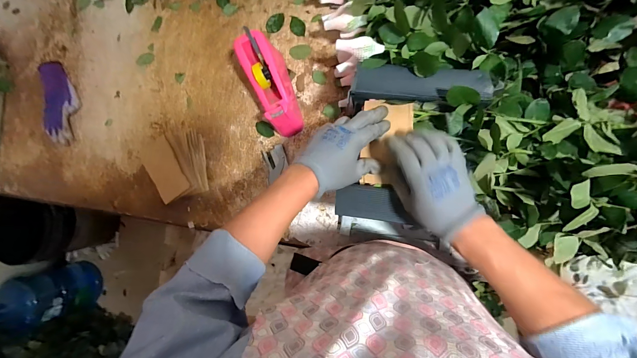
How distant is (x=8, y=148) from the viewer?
73.3 cm

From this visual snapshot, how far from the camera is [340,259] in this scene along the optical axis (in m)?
0.411

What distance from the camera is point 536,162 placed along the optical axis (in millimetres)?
420

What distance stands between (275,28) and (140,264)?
63.23 inches

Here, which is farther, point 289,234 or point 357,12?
point 289,234

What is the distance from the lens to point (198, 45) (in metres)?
0.687

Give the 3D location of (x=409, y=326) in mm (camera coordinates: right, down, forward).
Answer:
(79, 129, 243)

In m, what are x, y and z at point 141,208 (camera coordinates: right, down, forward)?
(-0.437, 0.073, 0.688)

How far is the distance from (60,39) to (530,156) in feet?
3.672

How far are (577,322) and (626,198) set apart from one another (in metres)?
0.235

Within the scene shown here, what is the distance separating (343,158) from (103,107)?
26.74 inches

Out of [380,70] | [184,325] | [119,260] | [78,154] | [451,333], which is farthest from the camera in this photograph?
[119,260]

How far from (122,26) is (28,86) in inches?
12.36

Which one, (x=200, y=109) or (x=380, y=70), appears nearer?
(x=380, y=70)

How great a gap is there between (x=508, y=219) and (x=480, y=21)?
299 mm

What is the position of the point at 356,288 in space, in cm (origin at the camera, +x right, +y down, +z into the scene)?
(4.2, 12.0, 30.4)

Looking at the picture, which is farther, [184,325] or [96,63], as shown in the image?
[96,63]

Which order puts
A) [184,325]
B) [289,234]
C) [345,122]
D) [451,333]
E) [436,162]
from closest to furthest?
1. [451,333]
2. [184,325]
3. [436,162]
4. [345,122]
5. [289,234]

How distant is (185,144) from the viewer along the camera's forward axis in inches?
25.00

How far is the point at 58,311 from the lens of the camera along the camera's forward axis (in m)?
1.268

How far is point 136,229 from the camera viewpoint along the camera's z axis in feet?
5.178

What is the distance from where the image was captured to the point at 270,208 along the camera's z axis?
0.364 metres

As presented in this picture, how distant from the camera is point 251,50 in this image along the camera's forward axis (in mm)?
566
